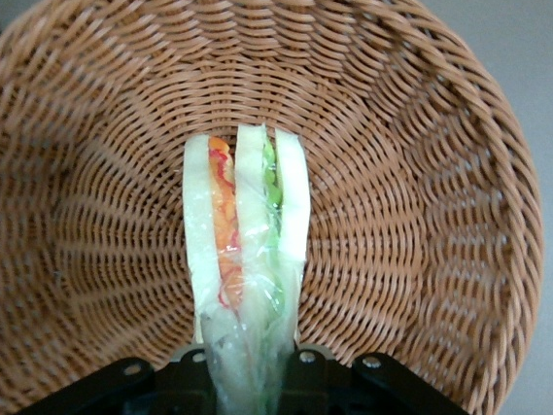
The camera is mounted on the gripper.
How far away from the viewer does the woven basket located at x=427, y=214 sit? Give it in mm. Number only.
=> 209
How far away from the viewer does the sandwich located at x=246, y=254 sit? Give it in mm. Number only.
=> 142
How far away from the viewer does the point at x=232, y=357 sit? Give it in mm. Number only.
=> 119
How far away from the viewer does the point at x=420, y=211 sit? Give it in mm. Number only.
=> 212
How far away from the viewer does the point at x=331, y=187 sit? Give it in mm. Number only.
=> 208
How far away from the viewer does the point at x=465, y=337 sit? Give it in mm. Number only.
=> 188
